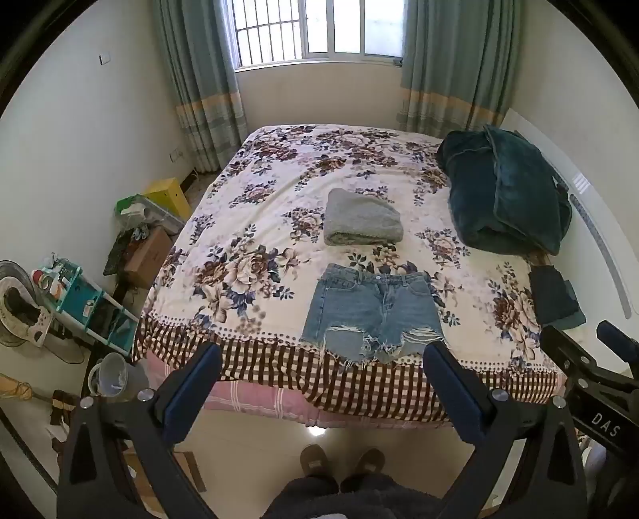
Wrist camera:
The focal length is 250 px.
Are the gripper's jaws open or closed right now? The gripper is open.
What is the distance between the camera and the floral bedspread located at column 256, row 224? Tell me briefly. About 107 centimeters from the camera.
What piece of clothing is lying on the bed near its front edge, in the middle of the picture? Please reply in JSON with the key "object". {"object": "denim shorts"}
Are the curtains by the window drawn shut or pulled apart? The curtains are pulled apart to either side of the window.
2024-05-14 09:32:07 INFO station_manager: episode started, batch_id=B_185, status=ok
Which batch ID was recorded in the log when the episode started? The recorded batch ID was B_185.
